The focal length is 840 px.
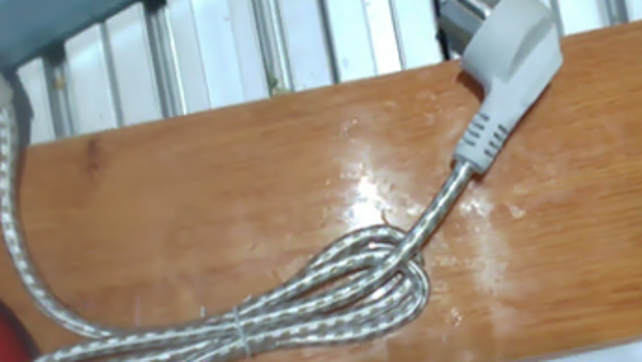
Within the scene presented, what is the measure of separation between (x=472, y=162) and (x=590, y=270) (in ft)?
0.219

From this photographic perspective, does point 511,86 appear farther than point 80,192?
No

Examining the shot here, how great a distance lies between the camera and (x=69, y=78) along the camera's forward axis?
35.5 centimetres

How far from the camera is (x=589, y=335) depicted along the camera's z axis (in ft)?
1.051

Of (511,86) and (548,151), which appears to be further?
(548,151)

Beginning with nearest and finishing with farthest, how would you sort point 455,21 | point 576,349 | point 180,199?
point 576,349 < point 455,21 < point 180,199

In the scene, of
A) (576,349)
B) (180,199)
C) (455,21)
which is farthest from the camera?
(180,199)

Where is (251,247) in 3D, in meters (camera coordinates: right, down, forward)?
(-0.028, 0.027, 0.335)

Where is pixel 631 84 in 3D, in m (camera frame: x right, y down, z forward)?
(0.123, -0.038, 0.332)

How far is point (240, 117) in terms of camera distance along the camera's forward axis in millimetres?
343

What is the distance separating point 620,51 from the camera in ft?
1.097

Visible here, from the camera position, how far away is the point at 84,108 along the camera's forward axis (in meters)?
0.353

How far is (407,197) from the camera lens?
1.093 feet

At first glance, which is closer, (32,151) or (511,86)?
(511,86)

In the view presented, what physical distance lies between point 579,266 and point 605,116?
0.198 feet

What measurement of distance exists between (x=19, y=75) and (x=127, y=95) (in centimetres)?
4.6

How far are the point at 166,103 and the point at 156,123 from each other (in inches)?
0.40

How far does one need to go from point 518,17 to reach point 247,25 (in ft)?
0.368

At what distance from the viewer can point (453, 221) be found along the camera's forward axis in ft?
1.085

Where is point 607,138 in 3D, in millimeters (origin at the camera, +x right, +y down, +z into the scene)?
(113, -17, 330)

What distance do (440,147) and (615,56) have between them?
0.077 meters

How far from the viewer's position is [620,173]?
0.328 metres

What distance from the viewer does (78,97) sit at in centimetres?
35.4
